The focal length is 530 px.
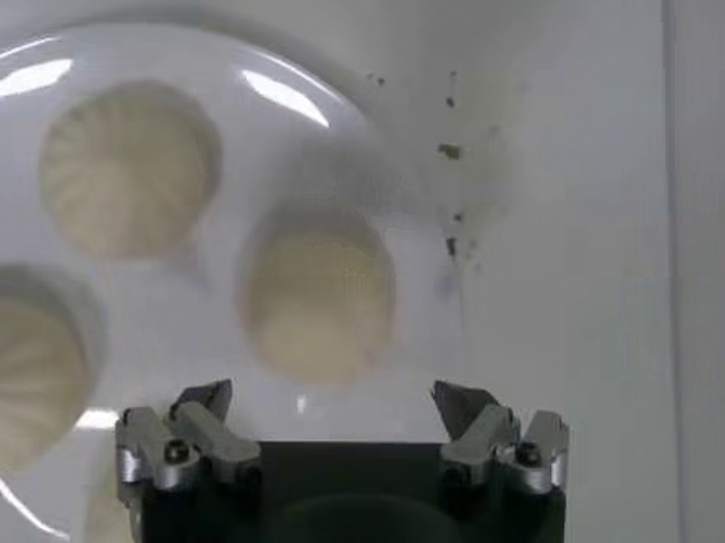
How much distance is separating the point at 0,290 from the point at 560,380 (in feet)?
0.98

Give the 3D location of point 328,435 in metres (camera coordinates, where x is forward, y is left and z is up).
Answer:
(0.278, 0.018, -0.086)

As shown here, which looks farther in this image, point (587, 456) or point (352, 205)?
point (587, 456)

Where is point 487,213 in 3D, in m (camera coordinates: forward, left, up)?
(0.301, -0.068, 0.032)

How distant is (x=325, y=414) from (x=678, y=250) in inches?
9.07

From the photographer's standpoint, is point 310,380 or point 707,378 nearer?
point 310,380

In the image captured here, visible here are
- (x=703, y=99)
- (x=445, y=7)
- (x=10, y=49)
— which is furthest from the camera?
(x=703, y=99)

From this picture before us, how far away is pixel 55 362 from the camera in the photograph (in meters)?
0.24

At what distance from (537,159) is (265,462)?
234mm

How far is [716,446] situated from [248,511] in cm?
31.7

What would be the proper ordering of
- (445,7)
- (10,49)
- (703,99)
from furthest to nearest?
(703,99) → (445,7) → (10,49)

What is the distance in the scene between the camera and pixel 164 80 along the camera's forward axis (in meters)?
0.25

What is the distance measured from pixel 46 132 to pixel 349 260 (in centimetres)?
16.0

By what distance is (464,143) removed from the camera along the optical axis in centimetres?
29.8

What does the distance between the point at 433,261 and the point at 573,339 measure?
9.8cm

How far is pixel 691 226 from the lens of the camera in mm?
333

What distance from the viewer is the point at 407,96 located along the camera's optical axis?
0.29 metres

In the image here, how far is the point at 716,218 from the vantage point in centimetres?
33.6

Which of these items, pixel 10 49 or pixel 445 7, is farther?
pixel 445 7

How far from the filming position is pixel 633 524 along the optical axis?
328mm

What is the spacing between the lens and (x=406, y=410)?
28.5cm

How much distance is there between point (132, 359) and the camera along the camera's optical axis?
0.25m

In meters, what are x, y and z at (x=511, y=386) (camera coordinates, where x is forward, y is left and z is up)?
(0.304, -0.082, -0.064)
